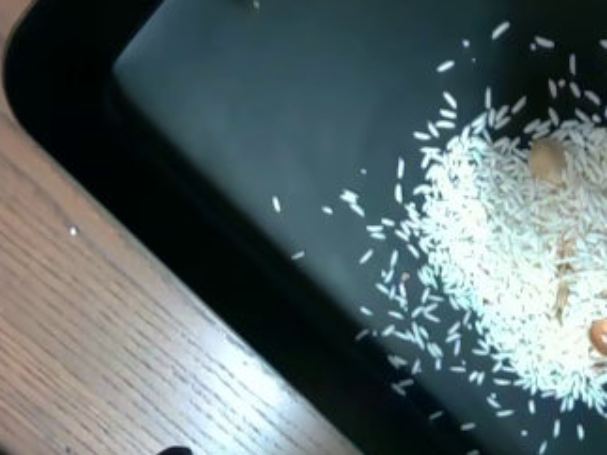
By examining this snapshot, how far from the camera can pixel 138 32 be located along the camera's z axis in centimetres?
24.5

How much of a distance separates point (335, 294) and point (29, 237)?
0.423 feet

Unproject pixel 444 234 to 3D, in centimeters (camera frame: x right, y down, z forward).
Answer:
(5.3, 0.2, 22.4)

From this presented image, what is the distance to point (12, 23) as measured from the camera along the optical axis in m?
0.26

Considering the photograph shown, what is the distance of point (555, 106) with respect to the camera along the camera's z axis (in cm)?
20.8

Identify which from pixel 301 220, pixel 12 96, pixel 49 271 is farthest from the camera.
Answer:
pixel 49 271

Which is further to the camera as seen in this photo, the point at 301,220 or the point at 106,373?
the point at 106,373

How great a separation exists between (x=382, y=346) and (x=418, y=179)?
6.7 cm

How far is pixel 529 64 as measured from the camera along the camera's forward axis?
0.21 m

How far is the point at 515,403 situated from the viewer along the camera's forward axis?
0.23m

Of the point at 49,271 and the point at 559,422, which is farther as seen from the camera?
the point at 49,271

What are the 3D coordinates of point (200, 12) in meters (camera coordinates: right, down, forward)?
(-0.036, -0.078, 0.238)

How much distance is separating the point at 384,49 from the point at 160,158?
9.5 centimetres

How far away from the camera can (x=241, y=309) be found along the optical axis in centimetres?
22.0

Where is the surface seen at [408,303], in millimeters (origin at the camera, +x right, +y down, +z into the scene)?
(41, 29, 233)

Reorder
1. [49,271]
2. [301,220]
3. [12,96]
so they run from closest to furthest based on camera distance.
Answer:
[12,96] → [301,220] → [49,271]

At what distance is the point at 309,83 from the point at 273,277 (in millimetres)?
75

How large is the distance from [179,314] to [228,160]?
2.66 inches

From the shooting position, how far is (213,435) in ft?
0.88

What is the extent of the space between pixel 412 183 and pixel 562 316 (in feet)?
0.25

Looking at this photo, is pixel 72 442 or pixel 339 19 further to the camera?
pixel 72 442

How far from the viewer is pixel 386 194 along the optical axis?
22.9 cm

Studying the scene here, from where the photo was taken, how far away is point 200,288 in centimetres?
21.4
